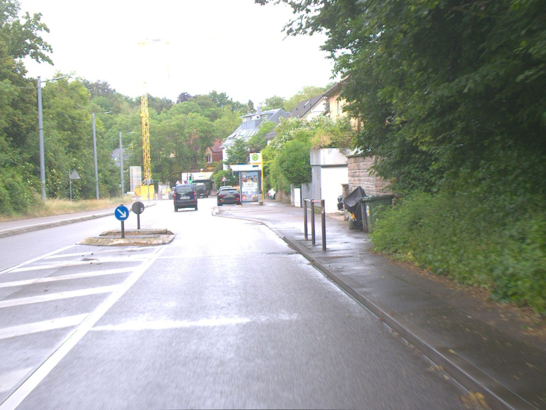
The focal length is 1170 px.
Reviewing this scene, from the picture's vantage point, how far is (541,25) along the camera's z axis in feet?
45.8

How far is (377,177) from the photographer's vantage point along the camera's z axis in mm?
37394

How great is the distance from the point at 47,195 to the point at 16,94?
929 centimetres

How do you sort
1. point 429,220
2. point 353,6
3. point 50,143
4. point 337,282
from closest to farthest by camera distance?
point 353,6
point 337,282
point 429,220
point 50,143

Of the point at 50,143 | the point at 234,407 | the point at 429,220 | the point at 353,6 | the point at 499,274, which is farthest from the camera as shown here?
the point at 50,143

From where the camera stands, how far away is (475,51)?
16174 mm

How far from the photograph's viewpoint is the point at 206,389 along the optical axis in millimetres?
8959

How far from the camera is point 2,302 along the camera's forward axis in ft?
50.6

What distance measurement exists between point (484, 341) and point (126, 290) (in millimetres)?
7741

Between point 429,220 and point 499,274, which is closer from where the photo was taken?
point 499,274

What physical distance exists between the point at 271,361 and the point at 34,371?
2084mm

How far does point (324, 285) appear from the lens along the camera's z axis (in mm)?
17837

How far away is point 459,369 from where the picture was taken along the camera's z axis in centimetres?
925

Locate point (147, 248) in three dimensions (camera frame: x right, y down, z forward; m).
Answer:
(-3.06, 1.06, 28.41)

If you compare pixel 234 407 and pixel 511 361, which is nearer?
pixel 234 407

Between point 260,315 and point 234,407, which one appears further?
point 260,315

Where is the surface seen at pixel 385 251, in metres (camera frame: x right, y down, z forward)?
(2.20, 0.90, 22.98)

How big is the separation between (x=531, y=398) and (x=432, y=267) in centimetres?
1020

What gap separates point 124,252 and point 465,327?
16000mm

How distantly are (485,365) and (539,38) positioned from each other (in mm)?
6057

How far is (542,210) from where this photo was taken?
1562 cm

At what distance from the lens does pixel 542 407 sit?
7594mm

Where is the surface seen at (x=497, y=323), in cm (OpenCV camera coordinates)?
(224, 117, 1171)
